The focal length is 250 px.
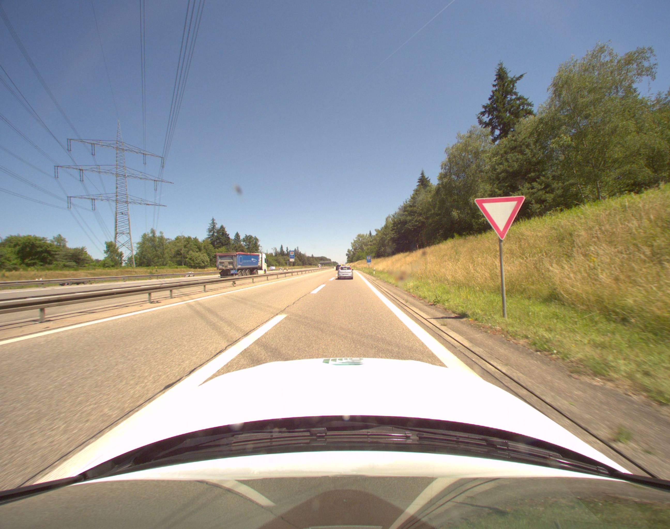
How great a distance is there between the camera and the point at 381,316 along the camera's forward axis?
741 centimetres

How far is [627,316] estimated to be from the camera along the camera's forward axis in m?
4.78

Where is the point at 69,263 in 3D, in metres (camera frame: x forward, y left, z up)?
(66.90, 72.20, -0.05)

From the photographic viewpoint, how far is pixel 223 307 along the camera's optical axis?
968 cm

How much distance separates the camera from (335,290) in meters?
15.3

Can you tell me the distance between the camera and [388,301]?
1019 centimetres

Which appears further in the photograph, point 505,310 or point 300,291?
point 300,291

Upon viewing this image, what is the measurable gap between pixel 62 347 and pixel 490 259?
14404mm

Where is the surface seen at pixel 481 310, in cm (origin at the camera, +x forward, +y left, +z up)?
(683, -387, -128)

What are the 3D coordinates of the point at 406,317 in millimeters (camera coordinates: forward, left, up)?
(7159, -1914, -1540)

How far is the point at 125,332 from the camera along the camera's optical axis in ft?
20.6

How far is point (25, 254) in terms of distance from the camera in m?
62.8

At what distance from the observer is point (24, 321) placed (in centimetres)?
818

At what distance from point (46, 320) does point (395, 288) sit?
48.0ft

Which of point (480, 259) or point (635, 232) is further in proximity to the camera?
point (480, 259)

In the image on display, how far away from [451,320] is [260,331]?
4.77 meters

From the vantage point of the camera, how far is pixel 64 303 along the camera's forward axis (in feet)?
25.8

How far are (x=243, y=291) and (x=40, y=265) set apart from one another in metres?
84.8

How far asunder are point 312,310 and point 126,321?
558cm

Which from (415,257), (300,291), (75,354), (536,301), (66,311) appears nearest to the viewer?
(75,354)

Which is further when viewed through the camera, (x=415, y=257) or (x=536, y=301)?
(x=415, y=257)

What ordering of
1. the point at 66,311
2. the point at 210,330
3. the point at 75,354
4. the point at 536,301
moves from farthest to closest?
the point at 66,311 → the point at 536,301 → the point at 210,330 → the point at 75,354

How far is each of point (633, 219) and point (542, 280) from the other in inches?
181
